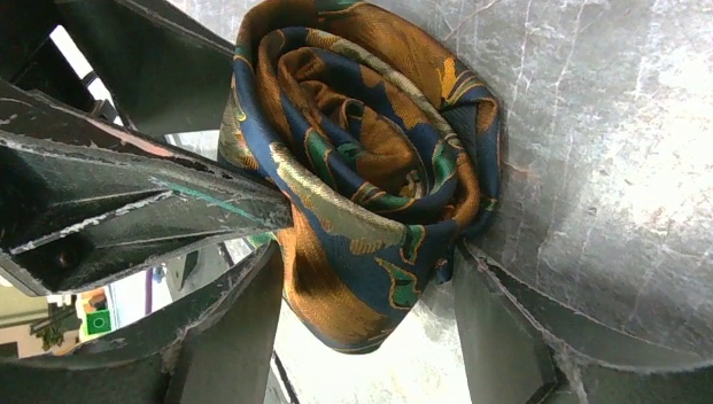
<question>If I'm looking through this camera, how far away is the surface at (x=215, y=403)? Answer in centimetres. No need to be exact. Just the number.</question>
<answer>9</answer>
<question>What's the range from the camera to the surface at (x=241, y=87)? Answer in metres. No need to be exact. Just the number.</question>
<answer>0.13</answer>
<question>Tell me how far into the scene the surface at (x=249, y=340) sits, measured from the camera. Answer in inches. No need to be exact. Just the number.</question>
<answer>4</answer>
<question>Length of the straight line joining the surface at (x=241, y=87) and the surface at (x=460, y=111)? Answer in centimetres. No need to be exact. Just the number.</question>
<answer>6</answer>
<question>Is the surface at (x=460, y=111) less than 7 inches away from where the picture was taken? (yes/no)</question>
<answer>Yes</answer>
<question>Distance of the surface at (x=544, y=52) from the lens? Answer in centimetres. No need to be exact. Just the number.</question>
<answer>12</answer>
